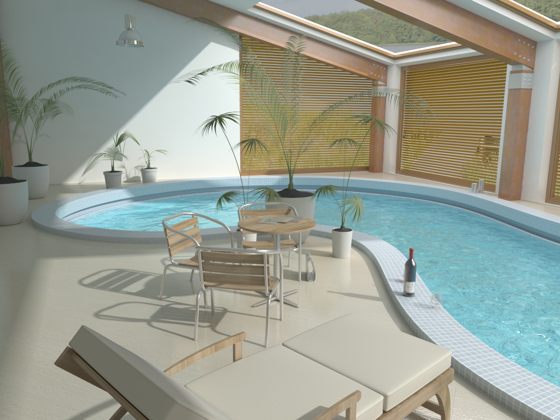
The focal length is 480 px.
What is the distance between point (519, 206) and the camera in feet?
28.5

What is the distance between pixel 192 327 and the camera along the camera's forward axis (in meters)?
3.86

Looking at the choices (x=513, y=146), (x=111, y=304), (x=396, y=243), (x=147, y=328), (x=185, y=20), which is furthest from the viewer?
(x=185, y=20)

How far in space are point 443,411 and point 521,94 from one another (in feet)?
27.5

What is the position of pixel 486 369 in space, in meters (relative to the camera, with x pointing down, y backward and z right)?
(1.02, -3.09, 1.32)

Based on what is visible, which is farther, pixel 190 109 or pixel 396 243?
pixel 190 109

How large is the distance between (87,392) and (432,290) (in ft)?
12.5

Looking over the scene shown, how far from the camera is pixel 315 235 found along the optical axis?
680 cm

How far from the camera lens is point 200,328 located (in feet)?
12.6

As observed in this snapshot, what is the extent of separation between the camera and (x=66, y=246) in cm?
615

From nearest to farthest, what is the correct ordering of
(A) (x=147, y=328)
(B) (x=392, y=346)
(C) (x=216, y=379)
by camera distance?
(C) (x=216, y=379), (B) (x=392, y=346), (A) (x=147, y=328)

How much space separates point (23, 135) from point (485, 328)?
10504 mm

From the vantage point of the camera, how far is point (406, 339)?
2703mm

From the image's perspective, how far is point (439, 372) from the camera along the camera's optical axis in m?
2.51

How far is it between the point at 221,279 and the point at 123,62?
945 cm

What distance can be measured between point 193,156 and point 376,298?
8.92 m

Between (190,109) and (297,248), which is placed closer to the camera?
(297,248)

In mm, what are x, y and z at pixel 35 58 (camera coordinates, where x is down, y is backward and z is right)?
(-3381, -10843, -5459)

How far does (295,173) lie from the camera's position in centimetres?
1387

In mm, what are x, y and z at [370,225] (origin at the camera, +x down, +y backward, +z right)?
(268, -8658, 1616)

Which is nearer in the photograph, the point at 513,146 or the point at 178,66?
the point at 513,146

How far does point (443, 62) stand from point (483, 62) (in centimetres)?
110

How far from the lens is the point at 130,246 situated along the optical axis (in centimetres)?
617
